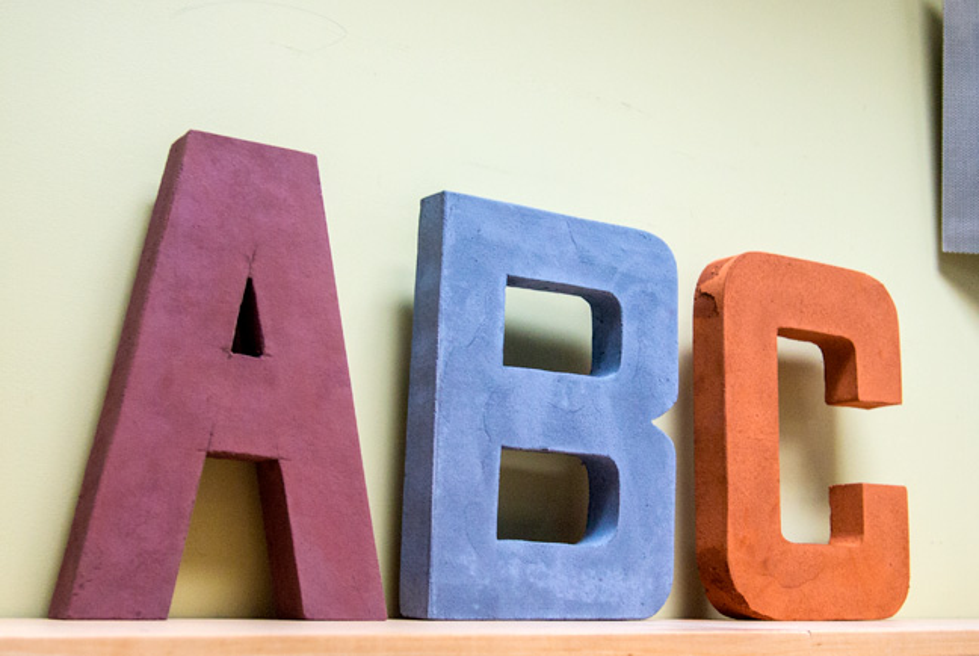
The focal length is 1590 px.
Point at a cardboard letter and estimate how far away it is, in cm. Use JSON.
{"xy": [227, 395], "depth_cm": 68.3}
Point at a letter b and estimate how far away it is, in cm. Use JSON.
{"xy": [537, 417], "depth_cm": 75.5}
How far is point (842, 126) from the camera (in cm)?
97.7
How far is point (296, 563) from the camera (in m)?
0.683
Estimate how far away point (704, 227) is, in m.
0.899
